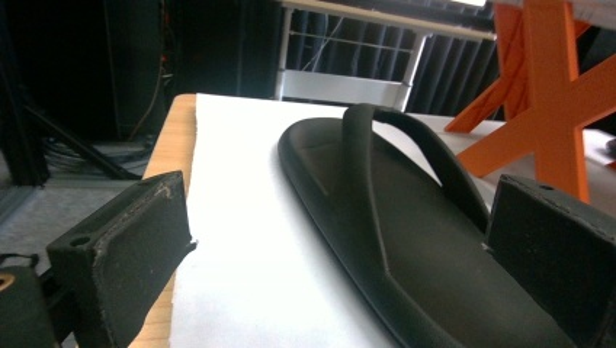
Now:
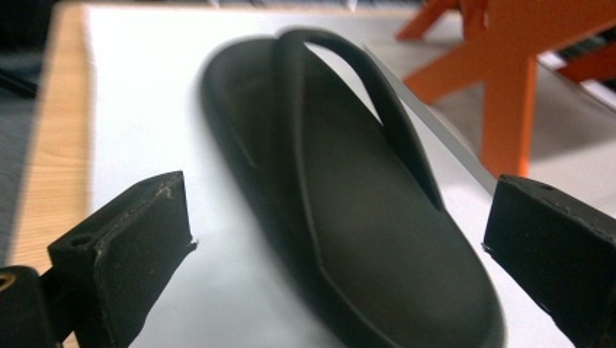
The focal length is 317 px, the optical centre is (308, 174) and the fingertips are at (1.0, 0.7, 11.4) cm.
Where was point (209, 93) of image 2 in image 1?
[287, 148]
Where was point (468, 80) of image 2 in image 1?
[518, 152]
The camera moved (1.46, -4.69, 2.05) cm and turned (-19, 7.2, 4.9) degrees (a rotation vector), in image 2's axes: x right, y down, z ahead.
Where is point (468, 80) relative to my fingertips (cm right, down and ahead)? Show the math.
Match in image 1: (518, 152)
Lens distortion: small
Without the rotation = (518, 152) rotated by (19, -7.2, -4.9) degrees = (473, 28)
Shift in y = 28 - 80 = -52 px
Pixels from centre = 28 - 174 = -146 px
Depth = (focal length * move down - pixels from centre * move ahead) / shift = (317 * (-4.69) - (-146) * 2.05) / (-52) = (-1486.73 - (-299.3)) / (-52) = -1187.43 / (-52) = 22.8 cm
Right of the camera ≈ 11.6 cm
Down from the camera ≈ -6.9 cm
Offset = (right, down, depth) - fingertips = (11.6, -6.9, 22.8) - (1.0, 0.7, 11.4) = (10.6, -7.6, 11.4) cm
Would the fingertips close on that exact spot? no
